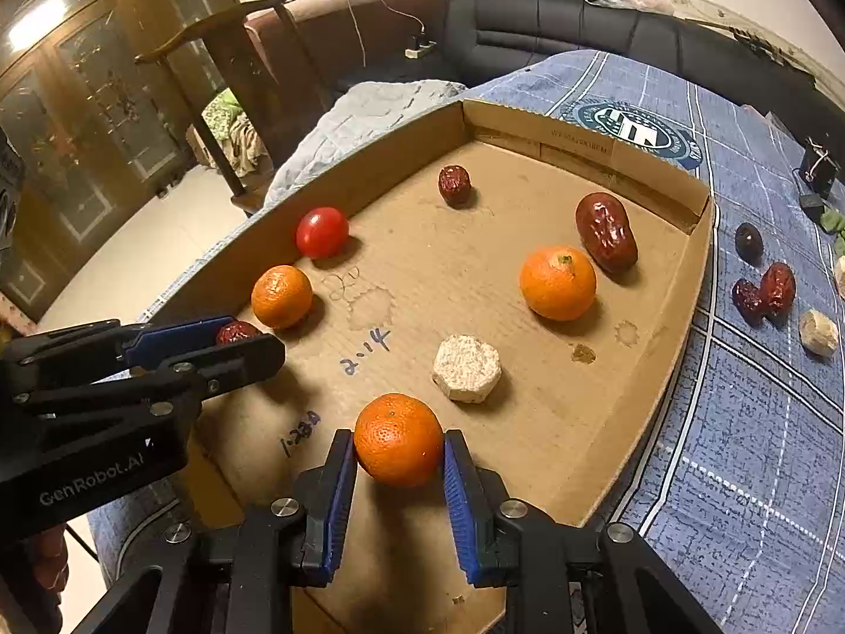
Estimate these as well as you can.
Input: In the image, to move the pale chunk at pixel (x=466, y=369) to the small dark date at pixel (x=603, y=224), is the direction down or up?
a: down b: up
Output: b
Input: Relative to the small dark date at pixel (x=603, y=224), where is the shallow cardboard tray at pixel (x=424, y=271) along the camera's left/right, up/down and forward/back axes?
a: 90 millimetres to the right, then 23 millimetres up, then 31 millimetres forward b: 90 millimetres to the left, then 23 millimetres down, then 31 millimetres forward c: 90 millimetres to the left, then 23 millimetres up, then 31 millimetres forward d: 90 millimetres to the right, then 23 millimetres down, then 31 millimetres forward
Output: b
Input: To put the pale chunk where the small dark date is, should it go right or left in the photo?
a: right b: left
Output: a
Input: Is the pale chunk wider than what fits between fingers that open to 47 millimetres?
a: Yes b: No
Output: b
